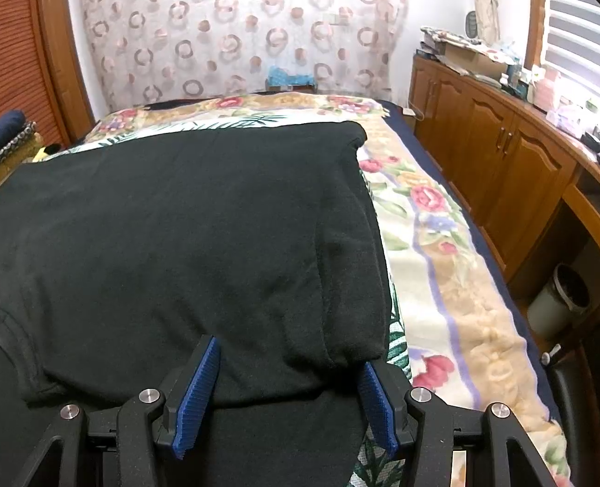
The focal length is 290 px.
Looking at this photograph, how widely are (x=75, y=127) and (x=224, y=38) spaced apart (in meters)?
1.110

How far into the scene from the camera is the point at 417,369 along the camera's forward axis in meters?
0.361

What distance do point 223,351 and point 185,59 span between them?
2.113 meters

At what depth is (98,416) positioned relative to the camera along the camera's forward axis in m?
0.056

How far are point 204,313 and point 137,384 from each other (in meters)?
0.047

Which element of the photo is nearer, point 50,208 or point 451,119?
point 50,208

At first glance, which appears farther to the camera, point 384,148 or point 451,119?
point 451,119

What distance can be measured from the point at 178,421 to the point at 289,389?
0.052m

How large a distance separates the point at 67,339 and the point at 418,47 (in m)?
2.269

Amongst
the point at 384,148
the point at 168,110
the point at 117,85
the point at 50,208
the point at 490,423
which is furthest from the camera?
the point at 117,85

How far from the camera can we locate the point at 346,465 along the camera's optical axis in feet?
0.270

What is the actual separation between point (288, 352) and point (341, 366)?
23mm

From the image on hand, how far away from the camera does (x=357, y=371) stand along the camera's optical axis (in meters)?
0.100

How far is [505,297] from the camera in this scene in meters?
0.461

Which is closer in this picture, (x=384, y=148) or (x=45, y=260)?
(x=45, y=260)

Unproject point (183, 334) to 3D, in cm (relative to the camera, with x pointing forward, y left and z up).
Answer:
(11.9, 5.3, -4.1)

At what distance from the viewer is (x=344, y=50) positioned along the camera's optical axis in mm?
1580

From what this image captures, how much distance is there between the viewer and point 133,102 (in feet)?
5.648

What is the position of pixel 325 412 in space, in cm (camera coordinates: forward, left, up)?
(9.8, -1.1, -6.6)

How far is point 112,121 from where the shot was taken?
3.587ft

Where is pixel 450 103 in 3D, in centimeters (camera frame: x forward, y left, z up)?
(131.4, -85.3, 80.2)

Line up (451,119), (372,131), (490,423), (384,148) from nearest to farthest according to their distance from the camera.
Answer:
(490,423) < (384,148) < (372,131) < (451,119)

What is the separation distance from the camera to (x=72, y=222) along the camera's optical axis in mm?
174
